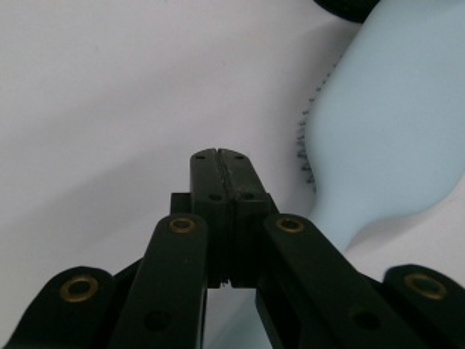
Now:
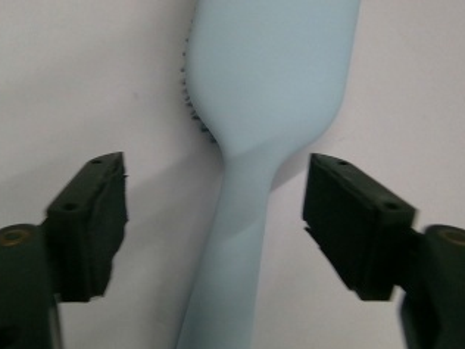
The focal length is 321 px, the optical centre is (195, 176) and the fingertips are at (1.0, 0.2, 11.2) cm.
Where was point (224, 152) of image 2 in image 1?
[319, 194]
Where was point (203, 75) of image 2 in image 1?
[323, 124]
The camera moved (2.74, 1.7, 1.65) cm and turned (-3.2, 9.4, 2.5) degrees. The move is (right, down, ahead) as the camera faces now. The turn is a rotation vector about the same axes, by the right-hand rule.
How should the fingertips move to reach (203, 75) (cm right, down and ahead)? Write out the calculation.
In image 1: (323, 124)
Lens distortion: small
With the camera's turn undone = (323, 124) rotated by (3.2, -9.4, -2.5) degrees = (264, 104)
Parallax in x = 264 − 203 = 61 px
Pixels from centre = 264 − 195 = 69 px
Depth = (focal length × move right − pixels from centre × move ahead) / parallax = (321 × 2.74 − 69 × 1.65) / 61 = (879.54 − 113.85) / 61 = 765.69 / 61 = 12.6 cm
Right of the camera = (x − centre x) × depth / focal length = (203 − 195) × 12.6 / 321 = 0.3 cm
Down from the camera = (y − centre y) × depth / focal length = (75 − 176) × 12.6 / 321 = -4.0 cm
Offset = (right, down, depth) − fingertips = (0.3, -4.0, 12.6) − (1.0, 0.2, 11.2) = (-0.7, -4.2, 1.4) cm
Would the fingertips close on that exact spot? no
